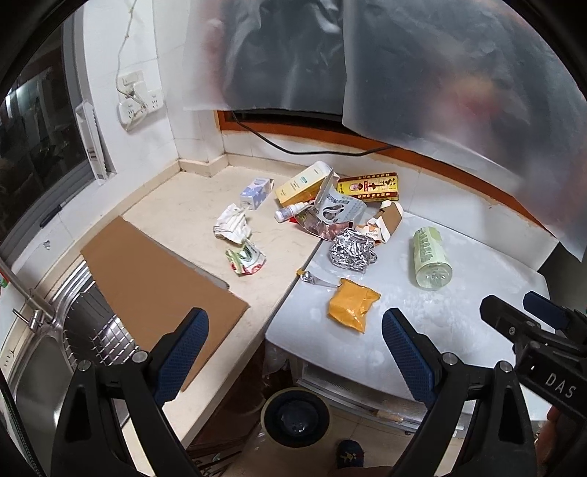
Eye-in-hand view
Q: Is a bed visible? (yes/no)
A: No.
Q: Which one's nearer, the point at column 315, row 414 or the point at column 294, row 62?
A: That's the point at column 294, row 62.
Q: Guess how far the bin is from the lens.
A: 72.8 cm, roughly.
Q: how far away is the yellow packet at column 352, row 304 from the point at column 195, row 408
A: Roughly 25.7 cm in a straight line.
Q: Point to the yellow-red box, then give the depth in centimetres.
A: column 368, row 186, 45.7 cm
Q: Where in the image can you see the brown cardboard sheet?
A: column 154, row 286
